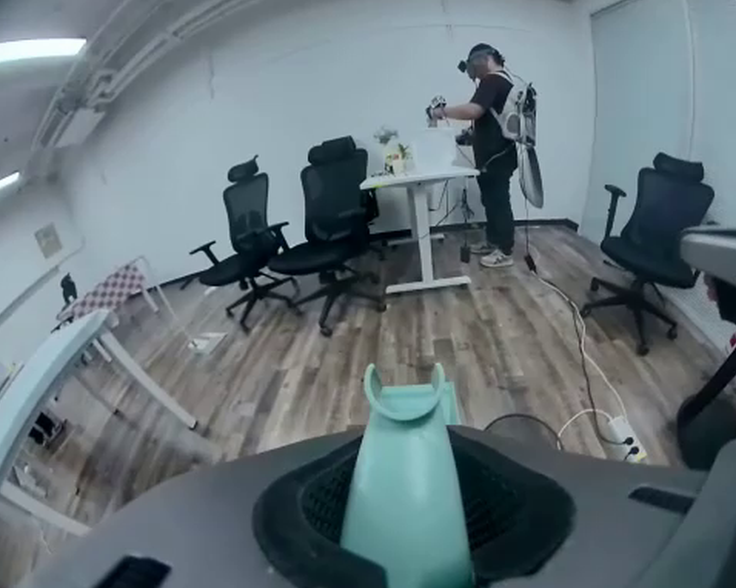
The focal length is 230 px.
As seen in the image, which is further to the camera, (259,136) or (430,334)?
(259,136)

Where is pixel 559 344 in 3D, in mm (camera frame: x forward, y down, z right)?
(933, 248, 983)

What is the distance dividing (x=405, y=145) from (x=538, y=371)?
2.269 m

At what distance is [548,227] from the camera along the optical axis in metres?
2.210

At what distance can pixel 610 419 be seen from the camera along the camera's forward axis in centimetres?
53.5

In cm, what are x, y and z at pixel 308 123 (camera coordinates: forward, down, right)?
(210.9, -171.5, -64.3)

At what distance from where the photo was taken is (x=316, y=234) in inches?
67.27

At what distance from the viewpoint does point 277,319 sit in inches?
68.04

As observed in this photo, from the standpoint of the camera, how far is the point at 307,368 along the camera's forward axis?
123.6 cm

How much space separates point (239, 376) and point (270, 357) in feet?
0.723

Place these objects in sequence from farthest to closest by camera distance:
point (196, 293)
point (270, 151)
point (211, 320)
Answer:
point (196, 293) → point (270, 151) → point (211, 320)

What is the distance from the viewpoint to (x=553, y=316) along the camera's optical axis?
3.599ft

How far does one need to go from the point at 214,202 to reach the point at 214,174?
338 millimetres

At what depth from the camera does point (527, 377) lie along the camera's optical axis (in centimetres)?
84.4

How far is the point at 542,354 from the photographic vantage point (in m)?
0.917

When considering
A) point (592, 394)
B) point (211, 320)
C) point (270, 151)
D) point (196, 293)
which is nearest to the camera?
point (592, 394)

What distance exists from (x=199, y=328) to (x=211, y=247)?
153.1 cm

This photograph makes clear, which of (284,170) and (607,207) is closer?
(607,207)

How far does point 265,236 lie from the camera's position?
155.6 centimetres

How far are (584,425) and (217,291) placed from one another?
10.726 feet

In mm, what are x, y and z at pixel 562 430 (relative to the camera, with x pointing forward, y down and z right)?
(606, 521, 731)

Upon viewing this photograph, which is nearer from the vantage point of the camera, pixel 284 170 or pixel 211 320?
pixel 211 320

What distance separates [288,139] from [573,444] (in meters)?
3.168
